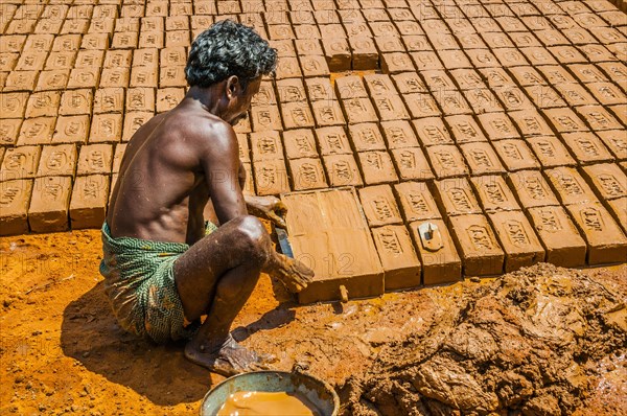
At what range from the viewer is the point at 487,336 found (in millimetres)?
3018

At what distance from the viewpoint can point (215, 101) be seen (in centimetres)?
358

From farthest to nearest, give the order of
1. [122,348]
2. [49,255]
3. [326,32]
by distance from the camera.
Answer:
[326,32], [49,255], [122,348]

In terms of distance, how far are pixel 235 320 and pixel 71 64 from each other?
3066mm

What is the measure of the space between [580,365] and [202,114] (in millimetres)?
1869

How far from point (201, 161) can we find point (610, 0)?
18.0 ft

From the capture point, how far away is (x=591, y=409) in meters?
3.17

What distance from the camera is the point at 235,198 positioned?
3.35 meters

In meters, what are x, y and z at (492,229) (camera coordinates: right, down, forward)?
(1.01, 0.12, 4.55)

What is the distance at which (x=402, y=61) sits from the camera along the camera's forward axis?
6.14 m

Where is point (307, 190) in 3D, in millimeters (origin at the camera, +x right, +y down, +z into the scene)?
(-34, -103, 4812)

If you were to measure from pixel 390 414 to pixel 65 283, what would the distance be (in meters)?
2.07

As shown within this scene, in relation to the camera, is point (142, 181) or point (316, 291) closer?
point (142, 181)

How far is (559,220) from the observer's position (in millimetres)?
4617

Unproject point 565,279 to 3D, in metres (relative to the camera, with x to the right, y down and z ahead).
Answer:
(1.04, 0.29, 3.31)

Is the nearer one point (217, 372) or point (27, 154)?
point (217, 372)

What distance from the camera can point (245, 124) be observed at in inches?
215

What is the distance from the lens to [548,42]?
258 inches

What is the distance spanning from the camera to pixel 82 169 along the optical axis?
16.4 feet

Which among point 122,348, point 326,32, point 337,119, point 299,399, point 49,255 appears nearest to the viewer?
point 299,399

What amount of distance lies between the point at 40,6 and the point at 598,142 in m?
4.79

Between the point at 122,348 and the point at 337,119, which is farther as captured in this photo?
the point at 337,119

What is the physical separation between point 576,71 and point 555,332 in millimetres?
3548
